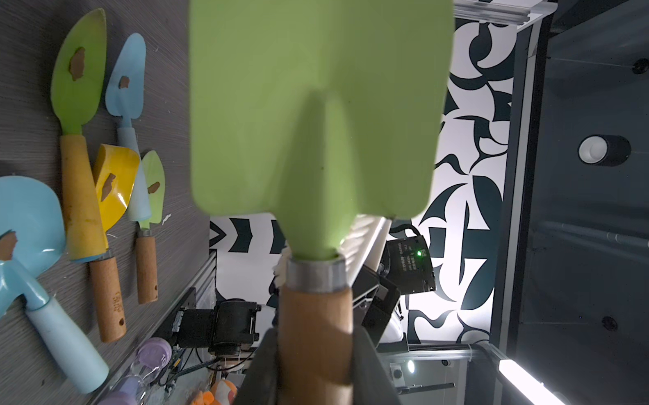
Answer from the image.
Which is at a greater distance from the camera, the spot at (371, 211) or the spot at (204, 86)?
From the camera's viewpoint, the farther of the spot at (371, 211) and the spot at (204, 86) is the spot at (371, 211).
Please tell me the depth of the blade at (317, 92) as seen from the camera.
The image puts the blade at (317, 92) at a depth of 0.069 metres.
Estimate, in the real 3D scene, the distance from the blade at (317, 92) to the spot at (44, 354).
The segment joining the blade at (317, 92) and the spot at (44, 354) has a length of 0.320 metres.
